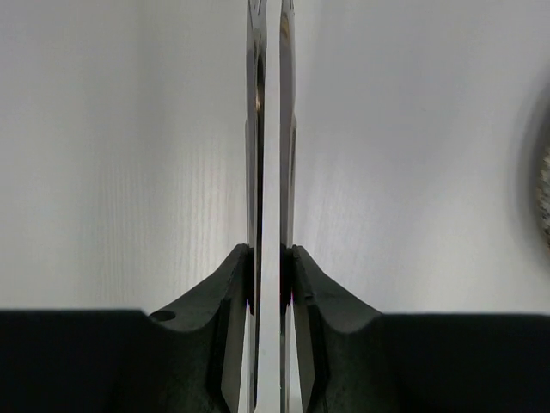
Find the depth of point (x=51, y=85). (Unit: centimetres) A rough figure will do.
It's 25 centimetres away.
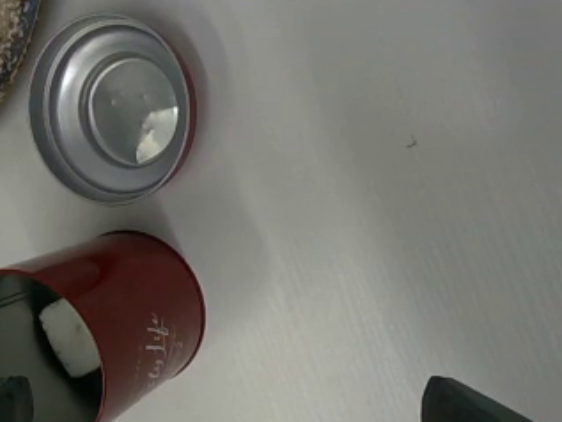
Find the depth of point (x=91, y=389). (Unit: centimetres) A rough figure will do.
It's 34 centimetres away.
